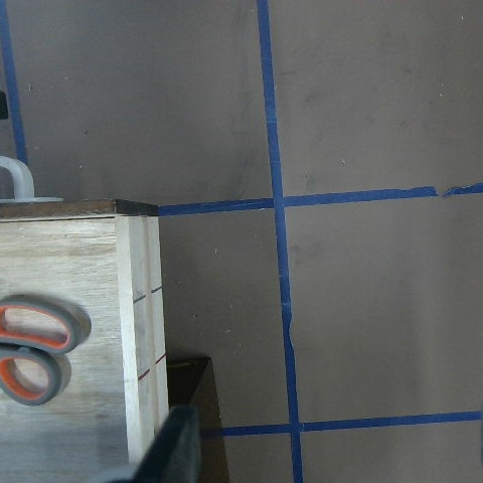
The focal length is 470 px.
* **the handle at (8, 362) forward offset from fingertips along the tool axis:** 7.3 inches.
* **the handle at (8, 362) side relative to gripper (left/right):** Left.
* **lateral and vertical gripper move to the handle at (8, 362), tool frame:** 9.3 inches to the left, 2.1 inches down.
